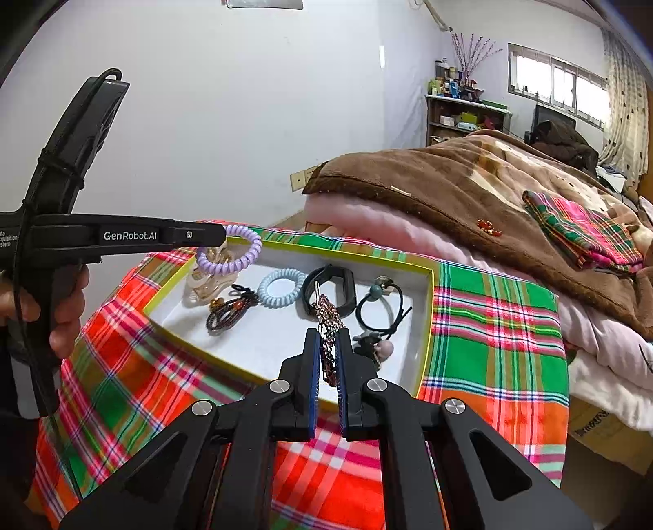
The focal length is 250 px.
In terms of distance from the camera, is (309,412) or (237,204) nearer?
(309,412)

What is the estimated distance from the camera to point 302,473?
0.135 meters

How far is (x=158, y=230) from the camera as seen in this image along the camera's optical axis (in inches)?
4.44

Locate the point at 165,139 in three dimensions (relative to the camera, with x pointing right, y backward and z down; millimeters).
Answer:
(-568, -673, -482)

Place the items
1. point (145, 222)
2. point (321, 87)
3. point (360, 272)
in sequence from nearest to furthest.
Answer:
point (145, 222) → point (360, 272) → point (321, 87)

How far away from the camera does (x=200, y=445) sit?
0.048m

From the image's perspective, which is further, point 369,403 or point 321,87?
point 321,87

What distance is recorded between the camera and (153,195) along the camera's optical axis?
73.7cm

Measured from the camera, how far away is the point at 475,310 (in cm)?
22.7

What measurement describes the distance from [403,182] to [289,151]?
0.828 metres

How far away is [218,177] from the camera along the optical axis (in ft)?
2.972

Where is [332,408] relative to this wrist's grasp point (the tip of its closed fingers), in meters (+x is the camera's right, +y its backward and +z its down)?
(0.005, -0.031, 0.060)

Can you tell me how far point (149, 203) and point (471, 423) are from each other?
1017 mm

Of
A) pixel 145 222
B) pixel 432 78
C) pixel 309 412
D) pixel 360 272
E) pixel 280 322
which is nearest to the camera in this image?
pixel 309 412

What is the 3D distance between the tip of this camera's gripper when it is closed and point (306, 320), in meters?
0.113

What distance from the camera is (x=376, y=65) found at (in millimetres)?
1148

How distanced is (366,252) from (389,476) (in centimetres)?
27.6

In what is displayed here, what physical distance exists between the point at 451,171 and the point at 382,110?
1223mm

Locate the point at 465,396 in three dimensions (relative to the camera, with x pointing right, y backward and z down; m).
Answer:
(0.114, -0.163, 0.100)

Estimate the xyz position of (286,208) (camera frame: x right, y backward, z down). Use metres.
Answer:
(-0.191, -1.226, -0.326)

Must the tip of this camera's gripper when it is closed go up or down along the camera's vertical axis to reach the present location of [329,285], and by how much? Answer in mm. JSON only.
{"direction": "up", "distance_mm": 24}

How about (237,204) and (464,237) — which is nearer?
(464,237)

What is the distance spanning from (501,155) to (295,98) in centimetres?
91.9

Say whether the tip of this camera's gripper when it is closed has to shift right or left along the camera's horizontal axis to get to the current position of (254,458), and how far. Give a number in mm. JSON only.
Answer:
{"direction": "left", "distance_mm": 18}

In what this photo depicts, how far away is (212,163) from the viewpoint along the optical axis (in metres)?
0.858

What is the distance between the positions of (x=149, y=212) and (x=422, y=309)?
95.4 cm

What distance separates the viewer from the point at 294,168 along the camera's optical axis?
1.153 meters
